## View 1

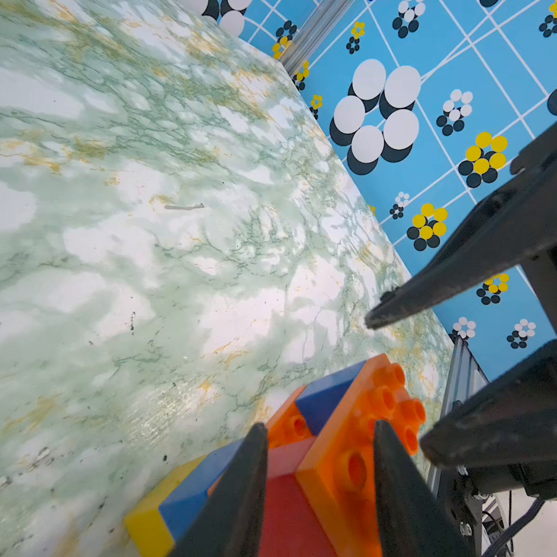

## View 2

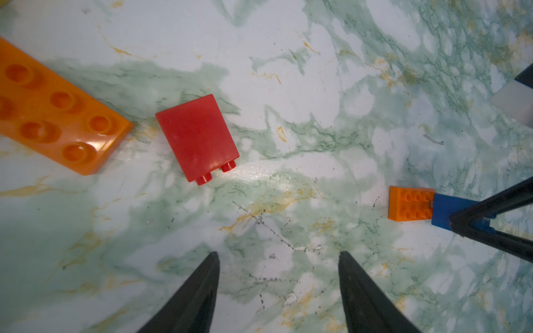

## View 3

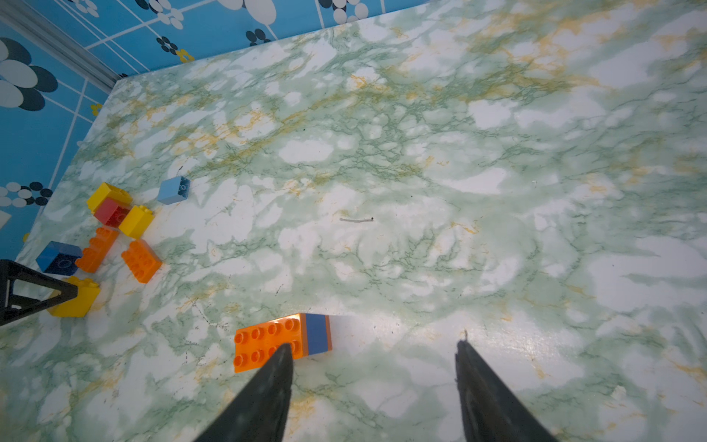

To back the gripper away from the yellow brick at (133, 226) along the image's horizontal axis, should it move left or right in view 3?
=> right
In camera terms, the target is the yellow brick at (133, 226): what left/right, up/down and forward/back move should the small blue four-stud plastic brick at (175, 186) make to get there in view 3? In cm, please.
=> 5cm left, 5cm down and 1cm back
